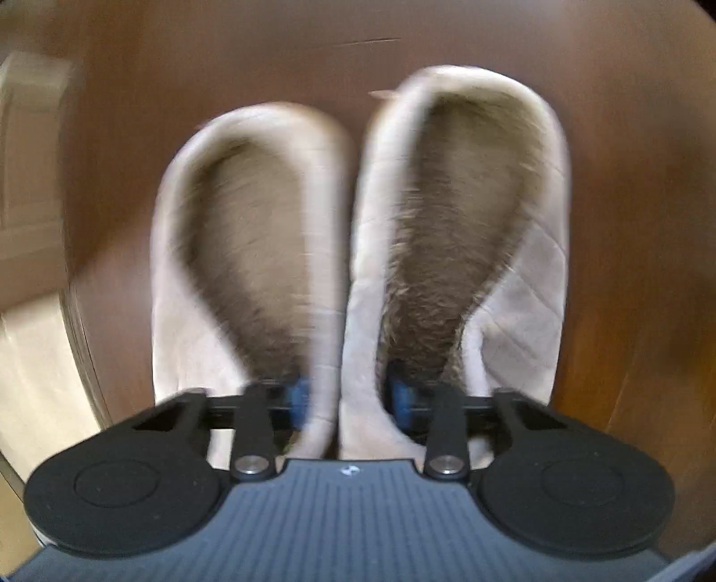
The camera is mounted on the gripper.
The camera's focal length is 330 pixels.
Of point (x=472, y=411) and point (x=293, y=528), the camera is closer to point (x=293, y=528).
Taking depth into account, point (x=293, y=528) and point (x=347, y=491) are 1.3cm apart.
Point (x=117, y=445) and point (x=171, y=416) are 2.3cm apart.
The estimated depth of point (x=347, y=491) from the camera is 5.0cm.
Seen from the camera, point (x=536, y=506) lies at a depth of 4.0cm.
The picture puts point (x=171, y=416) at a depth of 7.7cm.
